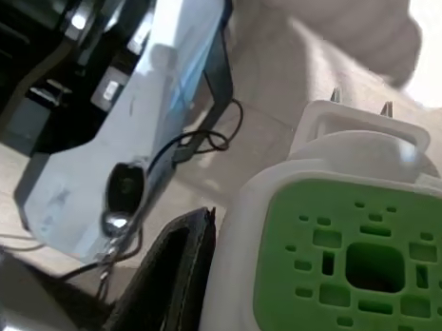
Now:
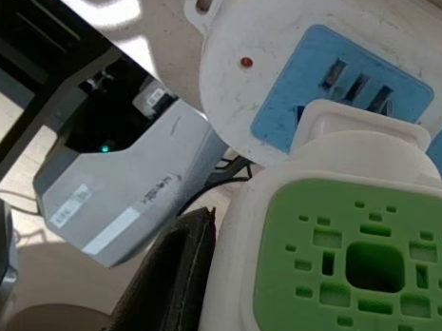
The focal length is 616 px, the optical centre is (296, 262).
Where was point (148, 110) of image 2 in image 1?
[106, 104]
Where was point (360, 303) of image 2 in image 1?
on the gripper
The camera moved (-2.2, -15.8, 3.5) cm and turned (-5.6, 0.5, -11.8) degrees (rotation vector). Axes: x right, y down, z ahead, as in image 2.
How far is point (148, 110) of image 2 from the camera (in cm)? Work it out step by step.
In image 1: (106, 104)
Lens distortion: small
Corrected for the turn = (106, 104) rotated by (5.6, -0.5, 11.8) degrees = (138, 0)
Disparity in y = 0 − 110 = -110 px
Pixels from centre = 0 − 262 = -262 px
Depth = (focal length × move down − pixels from centre × move ahead) ÷ disparity = (616 × (-15.8) − (-262) × 3.5) ÷ (-110) = (-9732.8 − (-917)) ÷ (-110) = -8815.8 ÷ (-110) = 80.1 cm
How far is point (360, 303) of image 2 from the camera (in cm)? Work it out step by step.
In image 1: it moves with the camera, so can't triangulate
Depth ≈ 8.5 cm
